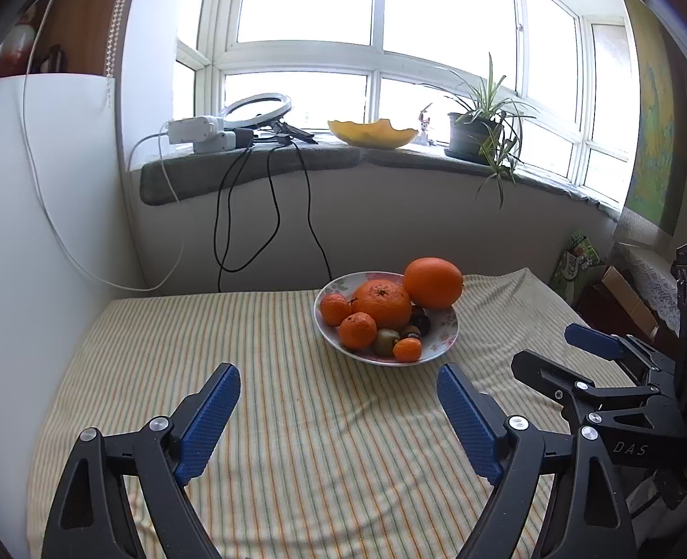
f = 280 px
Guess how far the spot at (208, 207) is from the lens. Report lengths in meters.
0.460m
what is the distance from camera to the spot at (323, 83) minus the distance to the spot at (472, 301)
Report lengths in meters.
0.615m
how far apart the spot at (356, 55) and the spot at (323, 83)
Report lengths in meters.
0.205m
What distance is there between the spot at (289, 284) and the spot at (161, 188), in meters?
0.332m
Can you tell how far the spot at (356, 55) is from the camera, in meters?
0.937m
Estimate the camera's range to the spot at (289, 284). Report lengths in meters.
0.581m
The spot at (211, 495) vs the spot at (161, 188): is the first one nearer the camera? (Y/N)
Y
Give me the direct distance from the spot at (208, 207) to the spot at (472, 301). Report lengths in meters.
0.488m
